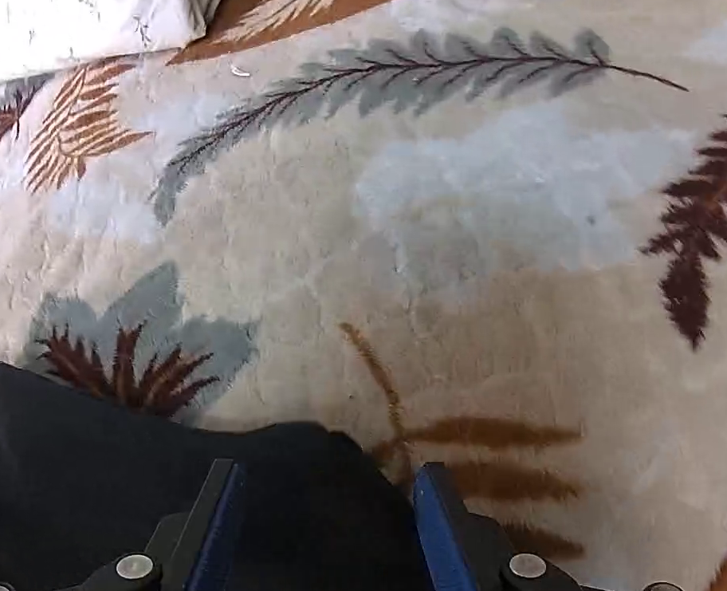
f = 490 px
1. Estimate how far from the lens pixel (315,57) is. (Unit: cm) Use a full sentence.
Pixel (315,57) has a depth from the camera of 24.9cm.
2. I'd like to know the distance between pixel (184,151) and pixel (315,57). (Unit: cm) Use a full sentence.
The segment joining pixel (184,151) and pixel (315,57) has a length of 8.8cm.
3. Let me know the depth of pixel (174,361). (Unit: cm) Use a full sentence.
The depth of pixel (174,361) is 18.7cm.
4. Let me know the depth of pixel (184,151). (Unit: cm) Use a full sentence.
The estimated depth of pixel (184,151) from the camera is 24.6cm.
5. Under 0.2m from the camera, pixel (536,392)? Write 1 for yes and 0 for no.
1
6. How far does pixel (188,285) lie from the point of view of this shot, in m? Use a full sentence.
From the viewpoint of this photo, pixel (188,285) is 0.202m away.
